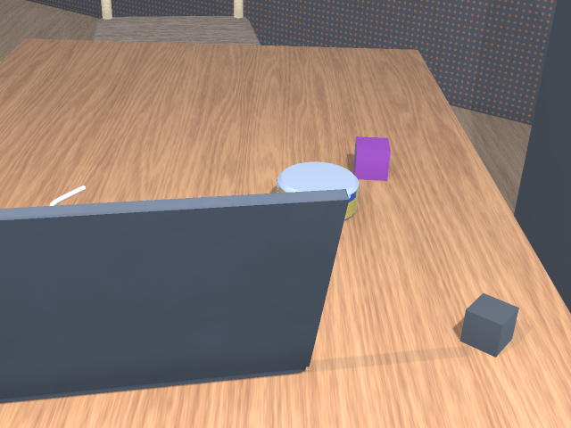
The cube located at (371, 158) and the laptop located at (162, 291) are 439 mm apart.
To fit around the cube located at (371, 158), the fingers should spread 39 mm.
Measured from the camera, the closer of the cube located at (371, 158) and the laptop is the laptop.
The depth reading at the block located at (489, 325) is 574 mm.
